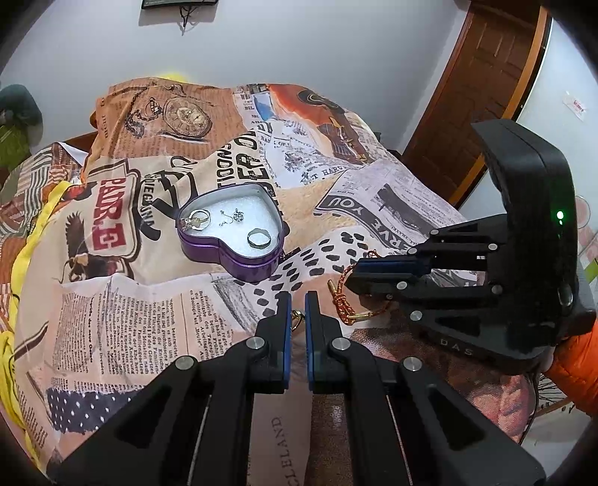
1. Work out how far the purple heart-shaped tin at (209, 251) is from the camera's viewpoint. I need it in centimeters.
18.9 cm
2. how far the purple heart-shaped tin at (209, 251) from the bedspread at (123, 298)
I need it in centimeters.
8.8 cm
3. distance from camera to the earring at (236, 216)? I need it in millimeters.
218 mm
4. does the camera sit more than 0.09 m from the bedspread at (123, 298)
yes
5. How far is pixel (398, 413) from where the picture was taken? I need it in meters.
0.054 m
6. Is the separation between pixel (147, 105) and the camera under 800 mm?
yes
